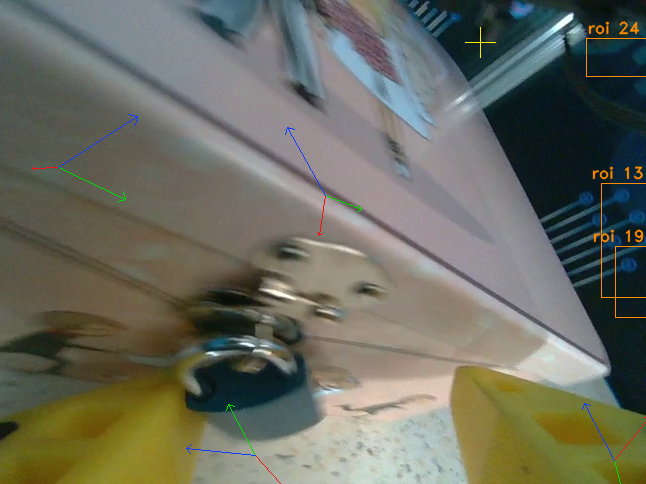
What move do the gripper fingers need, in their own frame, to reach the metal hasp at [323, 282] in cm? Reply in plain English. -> 0.1 centimetres to the left, 3.8 centimetres up and 1.5 centimetres back, gripper frame.
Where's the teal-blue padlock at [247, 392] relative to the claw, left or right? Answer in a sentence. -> For the teal-blue padlock at [247, 392], it's left.
